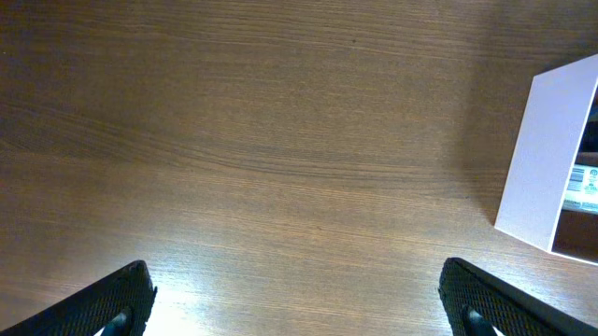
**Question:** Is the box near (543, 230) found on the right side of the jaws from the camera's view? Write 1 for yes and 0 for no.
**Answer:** 1

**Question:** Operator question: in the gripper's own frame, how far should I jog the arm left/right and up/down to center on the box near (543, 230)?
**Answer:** 0.238 metres to the right, 0.111 metres down

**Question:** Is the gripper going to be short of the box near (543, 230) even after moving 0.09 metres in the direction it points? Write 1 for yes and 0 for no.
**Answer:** 1

